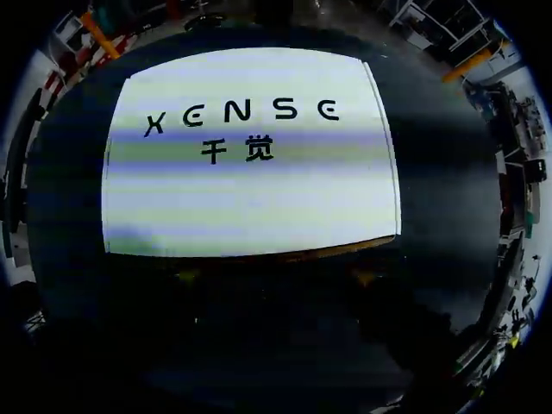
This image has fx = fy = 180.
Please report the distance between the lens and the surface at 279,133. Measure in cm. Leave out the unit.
8.7
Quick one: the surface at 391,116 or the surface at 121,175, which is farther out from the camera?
surface at 391,116
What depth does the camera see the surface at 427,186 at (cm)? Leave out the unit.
14.9
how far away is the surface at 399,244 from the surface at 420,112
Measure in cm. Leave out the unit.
16.6
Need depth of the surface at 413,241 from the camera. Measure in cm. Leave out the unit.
14.3
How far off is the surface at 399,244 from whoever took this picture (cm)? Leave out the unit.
13.8
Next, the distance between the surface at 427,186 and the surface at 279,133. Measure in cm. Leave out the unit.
17.4
